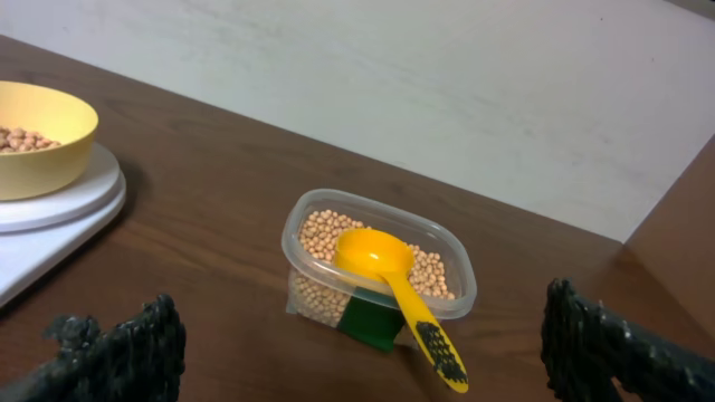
Is the bright yellow scoop to your left, gripper-wise? (yes/no)
No.
Which one is less far from the gripper tips: the pale yellow bowl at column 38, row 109 or the white scale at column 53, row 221?
white scale
The bright yellow scoop: still ahead of the fingertips after they advance 40 cm in the direction they face? (yes/no)
No.
